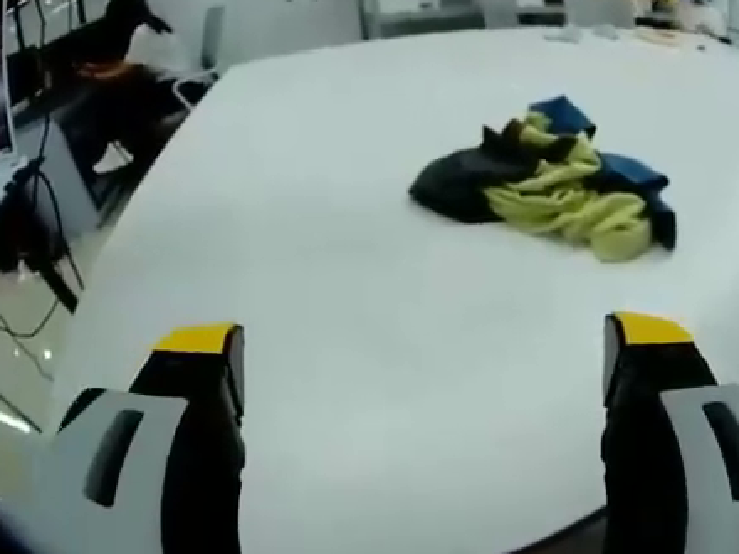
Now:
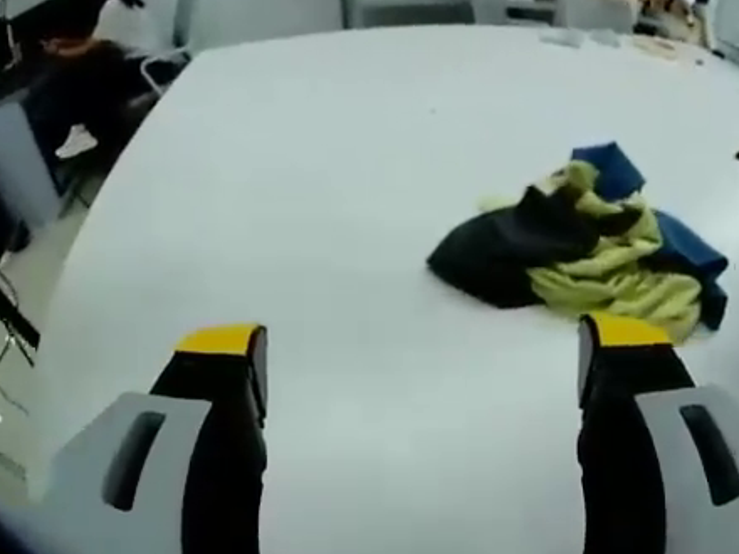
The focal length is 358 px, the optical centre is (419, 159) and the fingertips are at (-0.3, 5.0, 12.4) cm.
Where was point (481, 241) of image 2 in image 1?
[447, 171]
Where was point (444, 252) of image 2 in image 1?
[420, 183]
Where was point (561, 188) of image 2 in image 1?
[508, 126]
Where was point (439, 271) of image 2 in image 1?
[418, 198]
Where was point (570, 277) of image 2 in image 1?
[518, 193]
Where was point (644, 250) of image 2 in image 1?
[583, 171]
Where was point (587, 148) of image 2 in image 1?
[540, 103]
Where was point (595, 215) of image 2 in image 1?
[538, 145]
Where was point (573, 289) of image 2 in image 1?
[523, 204]
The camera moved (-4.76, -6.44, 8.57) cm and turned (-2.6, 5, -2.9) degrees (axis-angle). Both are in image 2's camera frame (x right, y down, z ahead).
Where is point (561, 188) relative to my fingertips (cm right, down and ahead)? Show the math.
Same point in image 1: (508, 126)
Lens distortion: too large to triangulate
Estimated depth: about 25.0 cm
Right of the camera: about 10.6 cm
Down from the camera: about 2.2 cm
Offset = (right, down, depth) - fingertips = (10.6, 2.2, 25.0) - (-0.3, 5.0, 12.4) = (10.9, -2.8, 12.6) cm
If I closed now, would that point be between the fingertips? no
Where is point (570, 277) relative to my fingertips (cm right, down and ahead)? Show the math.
Same point in image 1: (518, 193)
Lens distortion: too large to triangulate
Estimated depth: about 23.2 cm
Right of the camera: about 10.9 cm
Down from the camera: about 8.6 cm
Offset = (right, down, depth) - fingertips = (10.9, 8.6, 23.2) - (-0.3, 5.0, 12.4) = (11.2, 3.6, 10.8) cm
If I closed now, would that point be between the fingertips? no
